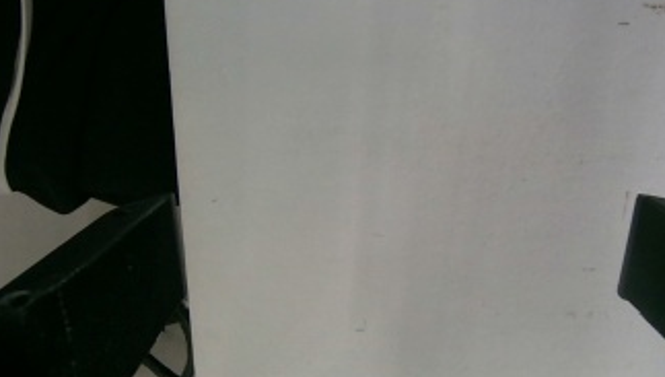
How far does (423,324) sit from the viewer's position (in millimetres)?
246

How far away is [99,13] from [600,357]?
0.380 metres

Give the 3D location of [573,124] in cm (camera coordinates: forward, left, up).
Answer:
(21.4, -11.9, 3.2)

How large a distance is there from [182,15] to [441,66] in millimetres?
130

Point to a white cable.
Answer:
(19, 69)

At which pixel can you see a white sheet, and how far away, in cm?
[437,143], 22.3 cm

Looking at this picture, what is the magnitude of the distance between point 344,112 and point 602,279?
16.3 cm

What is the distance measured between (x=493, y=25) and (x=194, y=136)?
15.9cm

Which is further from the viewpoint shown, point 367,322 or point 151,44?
point 151,44

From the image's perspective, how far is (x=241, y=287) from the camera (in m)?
0.253

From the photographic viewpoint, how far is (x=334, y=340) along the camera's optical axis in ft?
0.834

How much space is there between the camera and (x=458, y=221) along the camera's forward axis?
23.1 centimetres

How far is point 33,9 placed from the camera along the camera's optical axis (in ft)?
0.989

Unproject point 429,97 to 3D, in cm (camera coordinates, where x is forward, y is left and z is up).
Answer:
(21.8, -4.8, 4.5)

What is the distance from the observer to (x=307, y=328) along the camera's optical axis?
0.834ft

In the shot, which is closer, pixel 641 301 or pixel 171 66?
pixel 641 301

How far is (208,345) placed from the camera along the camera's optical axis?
0.263m

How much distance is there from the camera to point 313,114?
227mm

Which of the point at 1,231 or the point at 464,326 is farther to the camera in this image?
the point at 1,231
